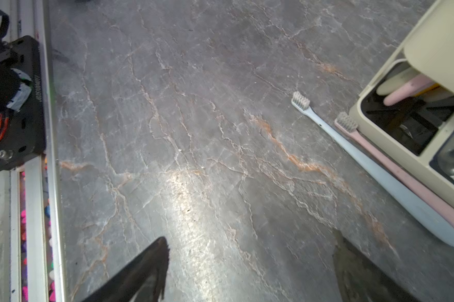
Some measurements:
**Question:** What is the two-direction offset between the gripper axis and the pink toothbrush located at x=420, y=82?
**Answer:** 0.127 m right, 0.073 m up

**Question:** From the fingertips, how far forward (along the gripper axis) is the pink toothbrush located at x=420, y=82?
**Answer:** 0.075 m

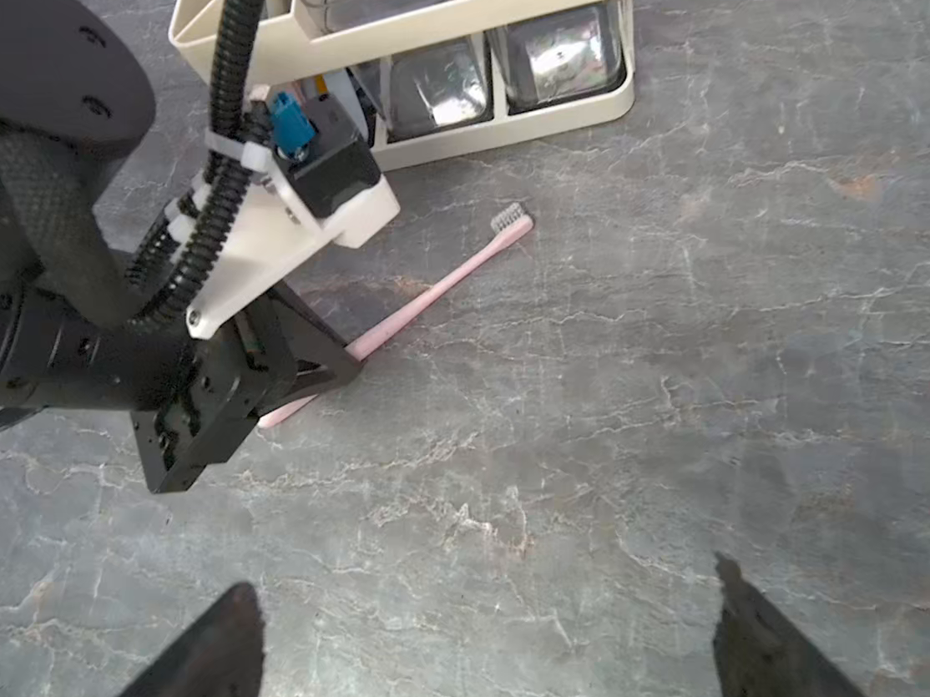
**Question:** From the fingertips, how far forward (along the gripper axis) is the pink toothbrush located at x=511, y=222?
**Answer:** 0.246 m

